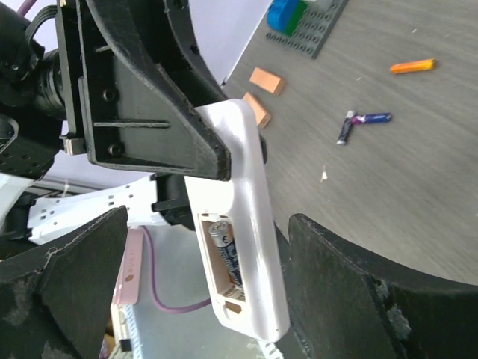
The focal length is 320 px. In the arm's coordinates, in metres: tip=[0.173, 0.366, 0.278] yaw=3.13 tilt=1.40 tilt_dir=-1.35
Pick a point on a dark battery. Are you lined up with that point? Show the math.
Dark battery: pixel (221, 235)
Going straight down, the gripper lands at: (236, 223)
Gap right in the image ≈ -0.010 m
Gap up in the image ≈ -0.004 m
Image right, in the arm's axes = (cos(yaw), sin(yaw)) = (cos(3.13), sin(3.13)) = (-1.000, 0.012)
Image up, in the arm's axes = (-sin(yaw), cos(yaw)) = (-0.012, -1.000)
Move = gap right × image right + gap up × image up = -0.010 × (-1.000, 0.012) + (-0.004) × (-0.012, -1.000) = (0.010, 0.004) m
Target = tip + move = (0.173, 0.366) + (0.010, 0.004) = (0.183, 0.370) m
Distance to move = √(0.010² + 0.004²) = 0.011 m
Lined up (within 0.02 m)? 0.011 < 0.02, so yes
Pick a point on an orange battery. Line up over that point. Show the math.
Orange battery: pixel (423, 65)
Going straight down, the gripper lands at: (236, 223)
Gap right in the image ≈ 0.042 m
Gap up in the image ≈ 0.196 m
Image right, in the arm's axes = (cos(yaw), sin(yaw)) = (cos(3.13), sin(3.13)) = (-1.000, 0.012)
Image up, in the arm's axes = (-sin(yaw), cos(yaw)) = (-0.012, -1.000)
Move = gap right × image right + gap up × image up = 0.042 × (-1.000, 0.012) + 0.196 × (-0.012, -1.000) = (-0.044, -0.195) m
Target = tip + move = (0.173, 0.366) + (-0.044, -0.195) = (0.129, 0.171) m
Distance to move = √((-0.044)² + (-0.195)²) = 0.200 m
Lined up before the move (within 0.02 m)? 0.200 ≥ 0.02, so no
